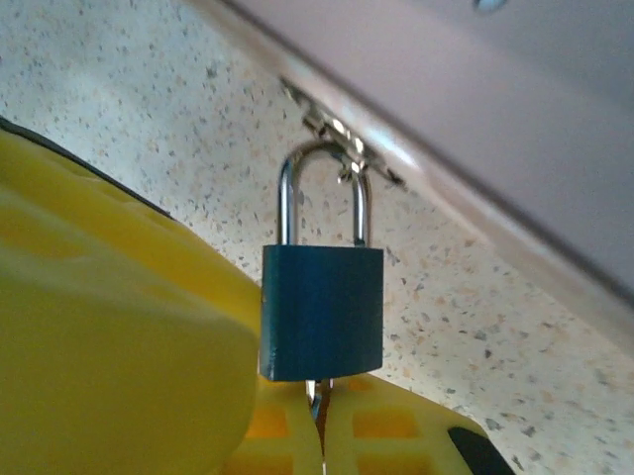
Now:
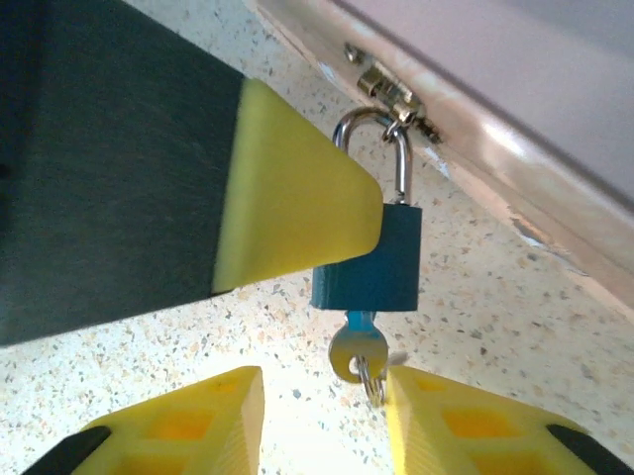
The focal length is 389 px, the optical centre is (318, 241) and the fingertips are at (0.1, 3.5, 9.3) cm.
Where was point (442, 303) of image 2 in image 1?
[443, 301]
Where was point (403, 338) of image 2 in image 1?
[399, 339]
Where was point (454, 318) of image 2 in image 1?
[456, 317]
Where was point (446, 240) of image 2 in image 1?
[447, 231]
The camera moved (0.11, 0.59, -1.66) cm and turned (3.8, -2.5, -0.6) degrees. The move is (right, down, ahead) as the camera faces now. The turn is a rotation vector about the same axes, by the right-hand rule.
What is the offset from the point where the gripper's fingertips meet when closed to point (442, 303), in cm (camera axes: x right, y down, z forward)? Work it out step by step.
In image 1: (443, 301)
Lens distortion: small
Corrected for the turn = (443, 301) rotated by (-3.8, 2.5, 0.6) degrees = (463, 330)
Disparity in y = 330 - 303 = 27 px
Pixels from centre = 330 - 241 = 89 px
Depth = (focal length · move down - pixels from centre · move ahead) / disparity = (389 · 0.59 - 89 · (-1.66)) / 27 = (229.51 - (-147.74)) / 27 = 377.25 / 27 = 14.0 cm
Right of the camera = (x - centre x) · depth / focal length = (442 - 318) · 14.0 / 389 = 4.5 cm
Down from the camera = (y - centre y) · depth / focal length = (303 - 241) · 14.0 / 389 = 2.2 cm
From the fingertips = (right, down, depth) - fingertips = (4.5, 2.2, 14.0) - (0.1, 3.5, 9.3) = (4.4, -1.3, 4.7) cm
Between the fingers? no
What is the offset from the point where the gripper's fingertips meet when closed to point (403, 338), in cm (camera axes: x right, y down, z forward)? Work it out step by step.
In image 1: (399, 339)
Lens distortion: small
Corrected for the turn = (399, 339) rotated by (-3.8, 2.5, 0.6) degrees = (417, 369)
Disparity in y = 369 - 338 = 31 px
Pixels from centre = 369 - 241 = 128 px
Depth = (focal length · move down - pixels from centre · move ahead) / disparity = (389 · 0.59 - 128 · (-1.66)) / 31 = (229.51 - (-212.48)) / 31 = 441.99 / 31 = 14.3 cm
Right of the camera = (x - centre x) · depth / focal length = (403 - 318) · 14.3 / 389 = 3.1 cm
Down from the camera = (y - centre y) · depth / focal length = (338 - 241) · 14.3 / 389 = 3.6 cm
From the fingertips = (right, down, depth) - fingertips = (3.1, 3.6, 14.3) - (0.1, 3.5, 9.3) = (3.0, 0.1, 5.0) cm
Between the fingers? no
